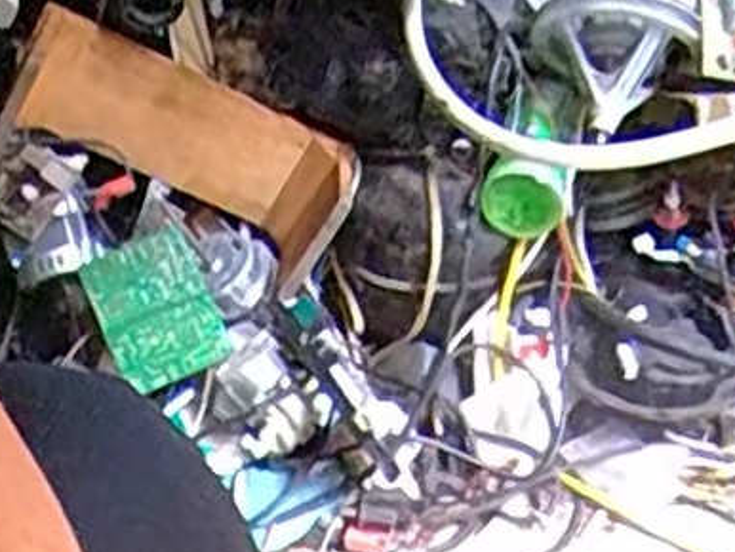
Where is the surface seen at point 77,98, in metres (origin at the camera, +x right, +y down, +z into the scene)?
(-0.252, -0.155, 1.039)

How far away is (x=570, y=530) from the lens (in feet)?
3.32

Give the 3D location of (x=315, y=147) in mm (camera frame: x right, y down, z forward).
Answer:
(-45, -111, 1051)

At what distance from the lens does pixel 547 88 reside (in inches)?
42.30

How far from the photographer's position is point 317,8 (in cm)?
104.0

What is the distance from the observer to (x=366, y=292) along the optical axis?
1.09 m

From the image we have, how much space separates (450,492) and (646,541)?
16.3cm

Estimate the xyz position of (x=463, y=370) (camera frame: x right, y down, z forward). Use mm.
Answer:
(85, 83, 1084)

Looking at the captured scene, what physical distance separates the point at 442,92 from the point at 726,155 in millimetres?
222

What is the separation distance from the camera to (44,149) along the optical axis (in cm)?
102.6

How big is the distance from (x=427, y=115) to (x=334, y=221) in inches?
4.66

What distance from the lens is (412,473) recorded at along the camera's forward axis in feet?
3.36

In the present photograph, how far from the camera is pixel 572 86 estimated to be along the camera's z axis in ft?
3.42

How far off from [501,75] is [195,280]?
307mm

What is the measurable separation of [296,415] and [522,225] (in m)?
0.24

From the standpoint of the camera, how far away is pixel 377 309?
3.588 feet

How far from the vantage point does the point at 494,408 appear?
1.06 m

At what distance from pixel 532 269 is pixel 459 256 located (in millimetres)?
85
